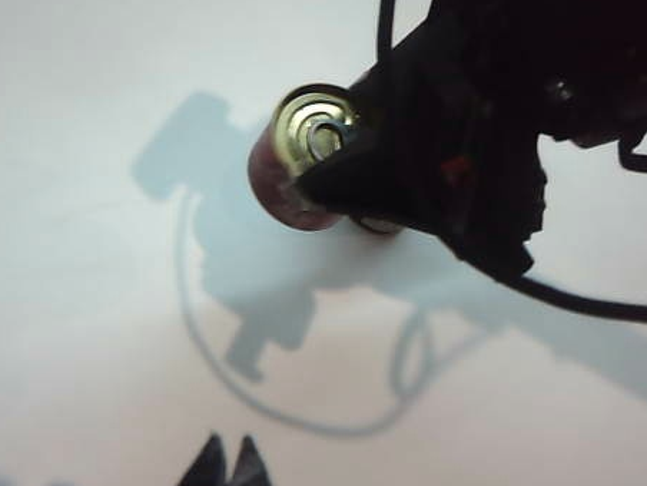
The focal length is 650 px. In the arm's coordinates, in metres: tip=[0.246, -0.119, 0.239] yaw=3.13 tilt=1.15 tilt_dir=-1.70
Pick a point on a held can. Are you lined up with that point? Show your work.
Held can: pixel (301, 148)
Going straight down, the gripper lands: below the picture
Gap right in the picture ≈ 0.035 m
Gap up in the picture ≈ 0.142 m
Picture right, in the arm's axes = (cos(yaw), sin(yaw)) = (cos(3.13), sin(3.13)) = (-1.000, 0.012)
Picture up, in the arm's axes = (-sin(yaw), cos(yaw)) = (-0.012, -1.000)
Move = gap right × picture right + gap up × picture up = 0.035 × (-1.000, 0.012) + 0.142 × (-0.012, -1.000) = (-0.037, -0.142) m
New position = tip + move = (0.246, -0.119) + (-0.037, -0.142) = (0.209, -0.261) m
Distance to move = √((-0.037)² + (-0.142)²) = 0.147 m
Lined up (within 0.02 m)? 0.147 ≥ 0.02, so no
